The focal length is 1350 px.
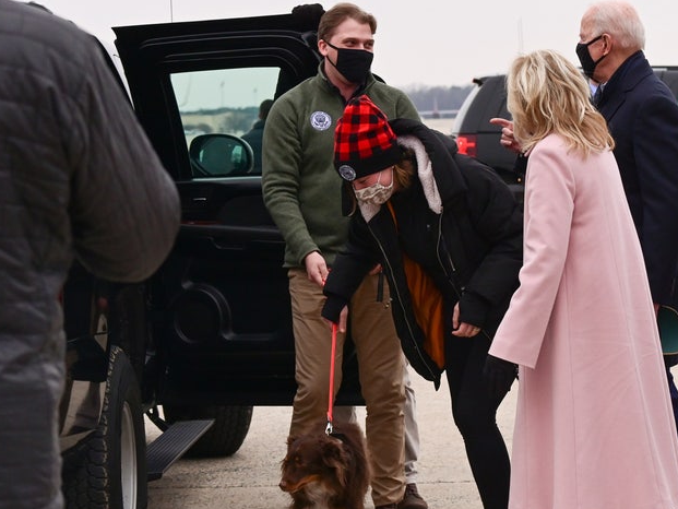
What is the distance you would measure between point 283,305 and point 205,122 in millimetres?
1041

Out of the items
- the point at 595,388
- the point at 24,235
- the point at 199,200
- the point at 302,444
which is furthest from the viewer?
the point at 199,200

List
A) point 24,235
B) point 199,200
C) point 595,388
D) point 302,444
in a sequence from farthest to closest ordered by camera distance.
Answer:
point 199,200 > point 302,444 > point 595,388 > point 24,235

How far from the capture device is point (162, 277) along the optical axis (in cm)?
538

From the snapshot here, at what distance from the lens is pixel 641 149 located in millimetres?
4400

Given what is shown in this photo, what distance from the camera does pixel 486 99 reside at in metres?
13.8

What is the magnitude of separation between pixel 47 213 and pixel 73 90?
7.9 inches

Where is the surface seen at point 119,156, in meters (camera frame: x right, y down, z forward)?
(-0.36, -0.16, 2.22)

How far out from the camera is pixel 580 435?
3.91m

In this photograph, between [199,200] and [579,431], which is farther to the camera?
[199,200]

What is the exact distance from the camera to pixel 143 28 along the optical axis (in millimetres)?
5264

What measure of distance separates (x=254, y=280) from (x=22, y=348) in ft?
10.7

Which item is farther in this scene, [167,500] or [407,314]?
[167,500]

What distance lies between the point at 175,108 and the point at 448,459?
82.4 inches

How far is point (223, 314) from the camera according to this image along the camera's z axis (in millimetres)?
5330

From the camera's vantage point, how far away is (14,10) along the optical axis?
7.09 feet

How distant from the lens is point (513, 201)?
4392 millimetres

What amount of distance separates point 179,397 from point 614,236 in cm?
213

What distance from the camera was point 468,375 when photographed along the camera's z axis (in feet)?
14.3

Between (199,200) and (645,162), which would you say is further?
(199,200)

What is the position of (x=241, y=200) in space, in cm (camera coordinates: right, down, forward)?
(-42, -23, 581)

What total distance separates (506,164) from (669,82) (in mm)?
2026

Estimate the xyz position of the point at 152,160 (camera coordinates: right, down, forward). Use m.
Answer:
(-0.32, -0.16, 2.30)
